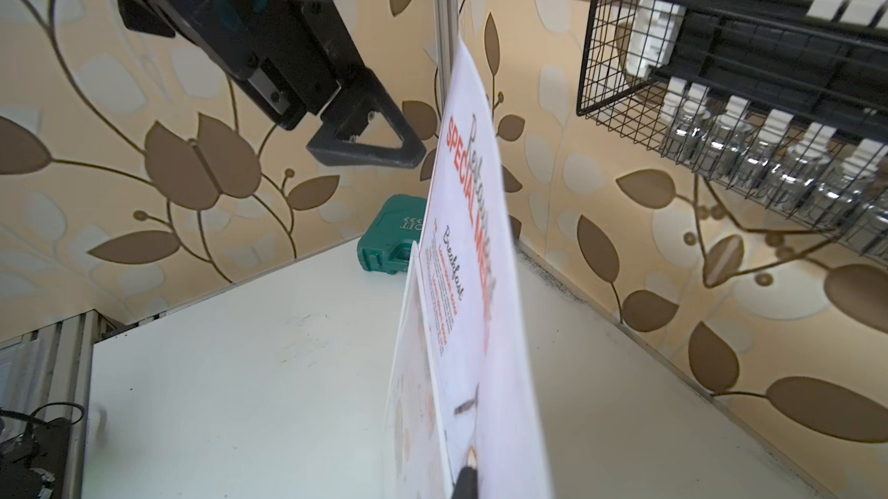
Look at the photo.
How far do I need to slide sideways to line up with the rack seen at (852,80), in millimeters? Right: 188 millimeters
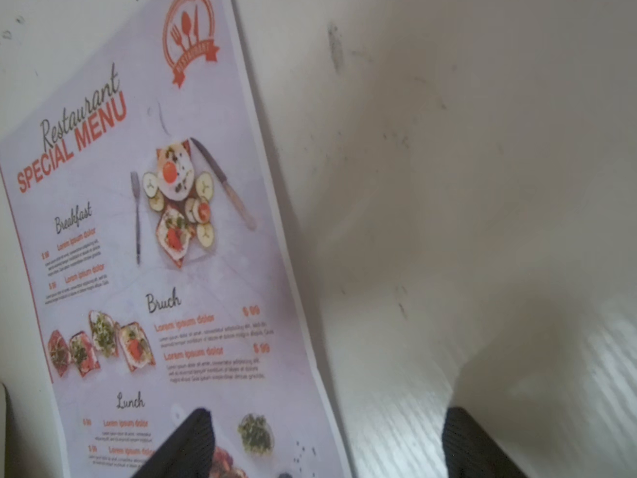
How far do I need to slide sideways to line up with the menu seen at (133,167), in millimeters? Left: 89 millimeters
